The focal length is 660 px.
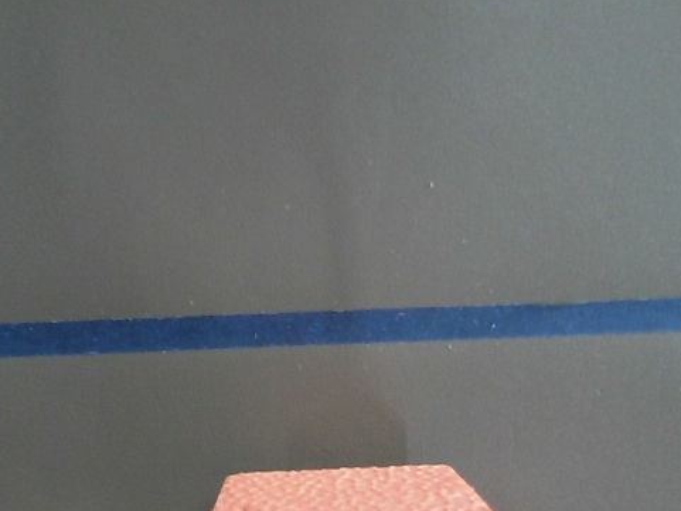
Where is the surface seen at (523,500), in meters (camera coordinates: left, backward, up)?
(-0.054, -0.192, -0.072)

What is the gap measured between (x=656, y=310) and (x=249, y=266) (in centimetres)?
12.1

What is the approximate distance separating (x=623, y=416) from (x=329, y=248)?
10.0 centimetres

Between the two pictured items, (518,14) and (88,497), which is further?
(518,14)

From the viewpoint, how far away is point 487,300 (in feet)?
0.646

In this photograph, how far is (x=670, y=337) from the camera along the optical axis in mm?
199

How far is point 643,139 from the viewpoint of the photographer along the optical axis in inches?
8.04

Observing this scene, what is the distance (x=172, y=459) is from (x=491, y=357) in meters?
0.099

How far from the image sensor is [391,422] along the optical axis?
192 millimetres

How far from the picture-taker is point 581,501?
0.193 metres

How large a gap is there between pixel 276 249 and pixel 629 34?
0.125m

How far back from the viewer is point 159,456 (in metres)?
0.187

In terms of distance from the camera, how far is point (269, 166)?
19.7cm

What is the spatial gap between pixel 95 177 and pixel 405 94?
0.314 feet

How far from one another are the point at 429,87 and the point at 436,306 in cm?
6.6

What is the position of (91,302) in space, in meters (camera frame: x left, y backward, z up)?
(0.073, -0.190, -0.014)

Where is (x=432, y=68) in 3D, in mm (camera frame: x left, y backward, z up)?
(-27, -202, 56)

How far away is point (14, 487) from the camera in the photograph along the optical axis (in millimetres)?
184

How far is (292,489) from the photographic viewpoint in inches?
6.15
